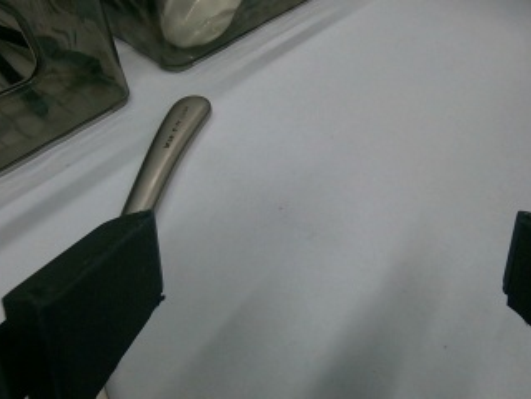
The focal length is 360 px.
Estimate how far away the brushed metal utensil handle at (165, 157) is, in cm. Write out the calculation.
True span ≈ 1.3 cm
Endpoints: (150, 148), (176, 163)
Span in the image = sqrt((176 - 150)^2 + (163 - 148)^2) = 30 px
Depth = focal length * true span / span in the image = 360 * 1.3 / 30 = 15.6 cm
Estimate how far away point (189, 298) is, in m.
0.13
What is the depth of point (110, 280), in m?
0.07
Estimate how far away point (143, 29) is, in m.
0.19
